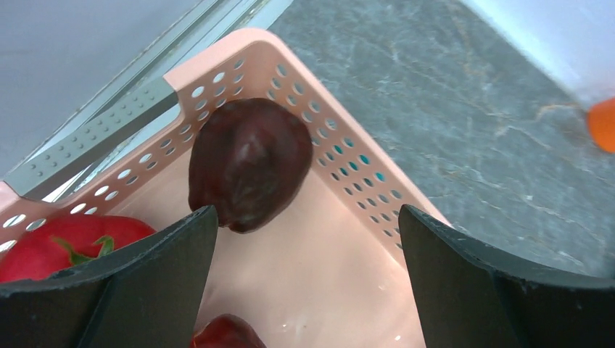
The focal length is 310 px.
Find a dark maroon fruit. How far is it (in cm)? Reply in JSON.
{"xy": [250, 163], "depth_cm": 17.4}
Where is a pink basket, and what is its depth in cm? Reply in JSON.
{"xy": [348, 167], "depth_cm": 21.9}
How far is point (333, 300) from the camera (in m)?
0.237
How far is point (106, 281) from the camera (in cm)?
6.8
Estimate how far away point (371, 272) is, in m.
0.250
